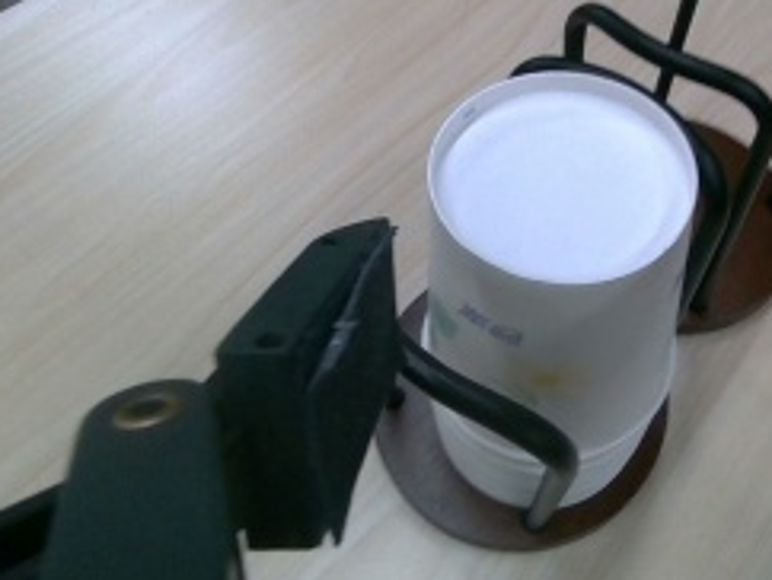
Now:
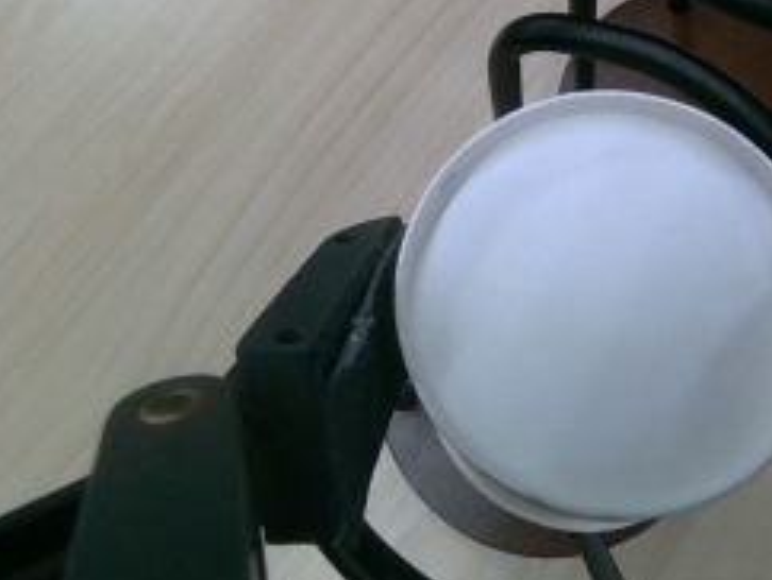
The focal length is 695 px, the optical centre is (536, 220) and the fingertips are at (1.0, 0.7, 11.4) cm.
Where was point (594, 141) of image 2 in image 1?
[567, 109]
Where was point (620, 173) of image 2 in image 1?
[584, 133]
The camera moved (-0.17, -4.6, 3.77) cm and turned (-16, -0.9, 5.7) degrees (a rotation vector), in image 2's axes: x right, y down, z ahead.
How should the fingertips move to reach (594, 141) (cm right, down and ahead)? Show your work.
Same point in image 1: (567, 109)
Lens distortion: small
Corrected for the turn = (567, 109) rotated by (16, 0.9, -5.7) degrees = (559, -108)
Disparity in y = -108 - 141 = -249 px
Pixels from centre = -108 - 220 = -328 px
Depth = (focal length * move down - pixels from centre * move ahead) / disparity = (695 * (-4.6) - (-328) * 3.77) / (-249) = (-3197 - (-1236.56)) / (-249) = -1960.44 / (-249) = 7.9 cm
Right of the camera = (x - centre x) * depth / focal length = (594 - 536) * 7.9 / 695 = 0.7 cm
Down from the camera = (y - centre y) * depth / focal length = (141 - 220) * 7.9 / 695 = -0.9 cm
From the fingertips = (right, down, depth) - fingertips = (0.7, -0.9, 7.9) - (1.0, 0.7, 11.4) = (-0.3, -1.6, -3.5) cm
If I closed now, would that point be between the fingertips? no
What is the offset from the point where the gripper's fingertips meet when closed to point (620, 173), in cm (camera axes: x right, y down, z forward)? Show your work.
Same point in image 1: (584, 133)
Lens distortion: small
Corrected for the turn = (584, 133) rotated by (16, 0.9, -5.7) degrees = (579, -82)
Disparity in y = -82 - 173 = -255 px
Pixels from centre = -82 - 220 = -302 px
Depth = (focal length * move down - pixels from centre * move ahead) / disparity = (695 * (-4.6) - (-302) * 3.77) / (-255) = (-3197 - (-1138.54)) / (-255) = -2058.46 / (-255) = 8.1 cm
Right of the camera = (x - centre x) * depth / focal length = (620 - 536) * 8.1 / 695 = 1.0 cm
Down from the camera = (y - centre y) * depth / focal length = (173 - 220) * 8.1 / 695 = -0.5 cm
From the fingertips = (right, down, depth) - fingertips = (1.0, -0.5, 8.1) - (1.0, 0.7, 11.4) = (0.0, -1.2, -3.3) cm
If I closed now, would that point be between the fingertips? no
